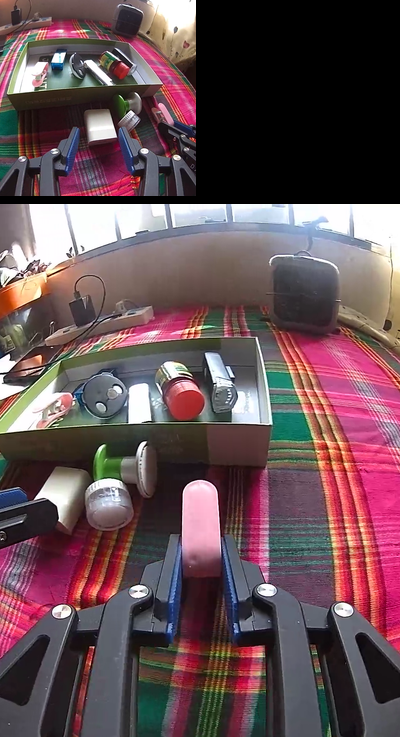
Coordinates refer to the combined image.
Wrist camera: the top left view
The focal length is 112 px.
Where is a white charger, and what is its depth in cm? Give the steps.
Pixel: (99, 126)
Edges: (85, 128), (113, 124)
Apparent span = √((113 − 85)² + (128 − 124)²) = 28 px
Real span ≈ 3.3 cm
Distance from the camera = focal length × real span ÷ apparent span = 112 × 3.3 ÷ 28 = 13.2 cm
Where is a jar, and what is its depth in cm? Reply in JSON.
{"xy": [129, 121], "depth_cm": 13.4}
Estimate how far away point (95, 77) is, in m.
0.188
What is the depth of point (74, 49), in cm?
22.6
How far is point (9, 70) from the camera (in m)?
0.167
